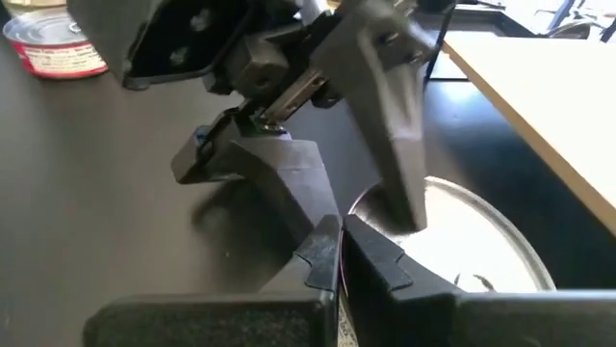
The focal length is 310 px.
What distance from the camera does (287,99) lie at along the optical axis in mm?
153

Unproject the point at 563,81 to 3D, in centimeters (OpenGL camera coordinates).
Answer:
(21.3, 7.9, -26.5)

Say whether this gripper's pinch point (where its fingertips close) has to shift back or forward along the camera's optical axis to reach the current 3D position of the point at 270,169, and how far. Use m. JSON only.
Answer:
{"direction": "forward", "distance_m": 0.041}

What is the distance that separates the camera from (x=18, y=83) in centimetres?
26.9

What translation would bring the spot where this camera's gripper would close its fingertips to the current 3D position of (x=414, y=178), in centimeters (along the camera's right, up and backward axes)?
(2.8, 1.7, -1.3)

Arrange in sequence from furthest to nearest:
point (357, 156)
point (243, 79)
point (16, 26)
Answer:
1. point (16, 26)
2. point (357, 156)
3. point (243, 79)

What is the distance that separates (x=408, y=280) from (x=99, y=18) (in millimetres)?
124

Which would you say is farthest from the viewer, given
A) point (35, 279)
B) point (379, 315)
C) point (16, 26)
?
point (16, 26)

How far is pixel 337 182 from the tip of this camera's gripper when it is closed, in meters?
0.110

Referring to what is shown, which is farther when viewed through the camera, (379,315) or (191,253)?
(191,253)

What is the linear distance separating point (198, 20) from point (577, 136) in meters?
0.240

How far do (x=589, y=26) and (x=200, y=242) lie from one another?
562mm

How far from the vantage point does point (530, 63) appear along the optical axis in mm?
286

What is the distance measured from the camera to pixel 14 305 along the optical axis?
0.145 meters

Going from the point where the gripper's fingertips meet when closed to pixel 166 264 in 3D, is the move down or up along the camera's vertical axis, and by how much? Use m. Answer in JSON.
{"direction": "down", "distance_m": 0.030}

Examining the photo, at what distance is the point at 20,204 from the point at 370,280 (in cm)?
21.9

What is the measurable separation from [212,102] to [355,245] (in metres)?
0.232

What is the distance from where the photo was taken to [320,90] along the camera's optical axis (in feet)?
0.499

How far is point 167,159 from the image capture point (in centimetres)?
22.1

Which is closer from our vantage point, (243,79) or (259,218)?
(243,79)

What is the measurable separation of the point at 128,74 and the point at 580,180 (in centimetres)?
24.0

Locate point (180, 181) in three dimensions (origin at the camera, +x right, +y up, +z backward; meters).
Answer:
(-0.078, -0.004, -0.181)

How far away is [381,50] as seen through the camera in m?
0.116

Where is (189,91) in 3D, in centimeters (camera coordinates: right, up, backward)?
(-11.5, 7.6, -28.4)

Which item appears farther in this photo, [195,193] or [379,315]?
[195,193]

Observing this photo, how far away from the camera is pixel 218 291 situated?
0.519 ft

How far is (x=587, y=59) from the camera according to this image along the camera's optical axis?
0.303 m
